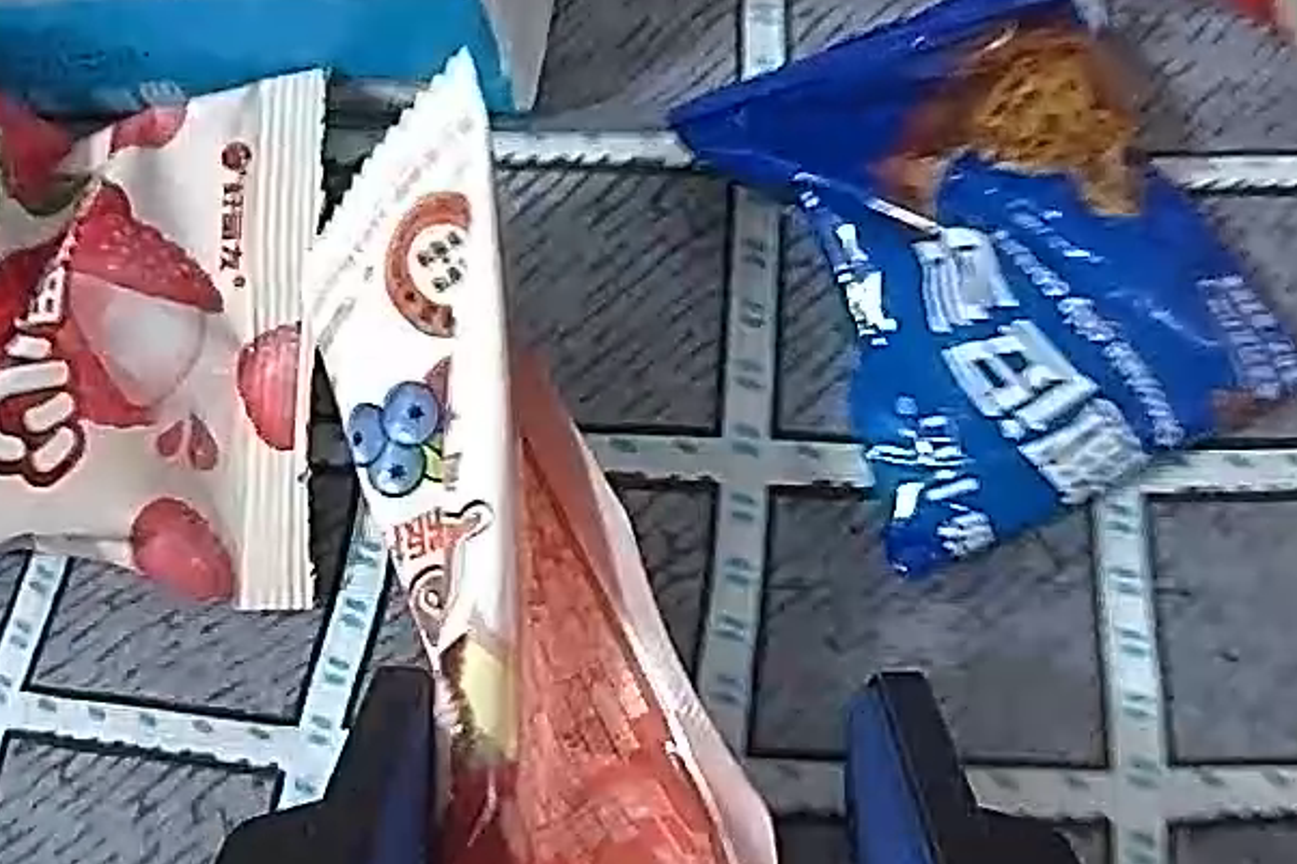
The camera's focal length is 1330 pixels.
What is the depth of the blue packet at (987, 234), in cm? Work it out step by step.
True size ≈ 5.8 cm
Opposite edges: (885, 28), (1113, 486)
Size in the image = √((1113 − 885)² + (486 − 28)²) = 512 px
Depth = focal length × true size ÷ size in the image = 1330 × 5.8 ÷ 512 = 15.1 cm
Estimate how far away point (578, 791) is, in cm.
9.9
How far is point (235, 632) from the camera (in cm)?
14.4
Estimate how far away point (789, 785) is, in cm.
12.7
